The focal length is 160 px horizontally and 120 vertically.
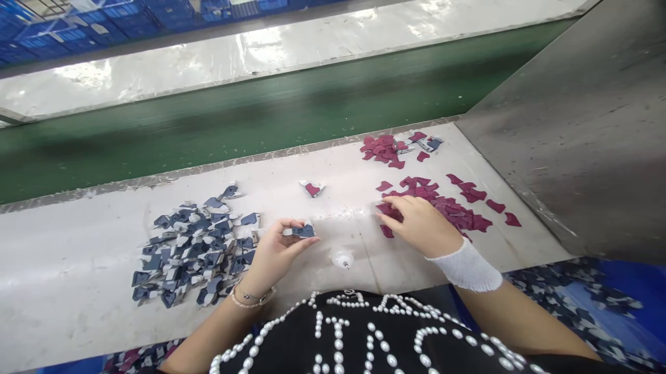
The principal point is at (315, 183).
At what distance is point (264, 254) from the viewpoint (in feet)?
0.800

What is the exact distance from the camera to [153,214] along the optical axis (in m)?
0.382

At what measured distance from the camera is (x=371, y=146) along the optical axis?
394mm

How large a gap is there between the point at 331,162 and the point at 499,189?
14.35 inches

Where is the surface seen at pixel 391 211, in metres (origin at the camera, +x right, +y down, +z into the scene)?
(0.155, 0.076, 0.332)

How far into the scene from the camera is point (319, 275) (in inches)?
11.97

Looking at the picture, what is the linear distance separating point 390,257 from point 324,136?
1.271ft

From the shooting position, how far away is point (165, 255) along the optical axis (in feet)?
1.027

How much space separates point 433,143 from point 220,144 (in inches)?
21.47

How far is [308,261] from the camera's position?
31.4cm

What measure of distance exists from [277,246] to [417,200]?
0.808 feet

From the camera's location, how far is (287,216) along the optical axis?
0.351 m

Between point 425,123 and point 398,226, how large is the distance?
1.202 ft

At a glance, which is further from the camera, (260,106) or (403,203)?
(260,106)

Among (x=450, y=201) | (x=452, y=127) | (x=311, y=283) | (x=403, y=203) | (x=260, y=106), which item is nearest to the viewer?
(x=403, y=203)

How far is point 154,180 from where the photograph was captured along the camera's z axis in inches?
16.56

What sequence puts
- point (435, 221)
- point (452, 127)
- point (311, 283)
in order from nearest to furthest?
point (435, 221), point (311, 283), point (452, 127)

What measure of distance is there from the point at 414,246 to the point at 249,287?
9.66 inches

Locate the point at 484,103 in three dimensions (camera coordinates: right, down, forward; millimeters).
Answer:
(341, -211, 326)

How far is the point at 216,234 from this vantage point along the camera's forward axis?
337mm

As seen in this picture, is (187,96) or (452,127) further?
(187,96)

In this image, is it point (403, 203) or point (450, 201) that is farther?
point (450, 201)

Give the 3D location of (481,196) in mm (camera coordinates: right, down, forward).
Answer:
(347, 37, 339)
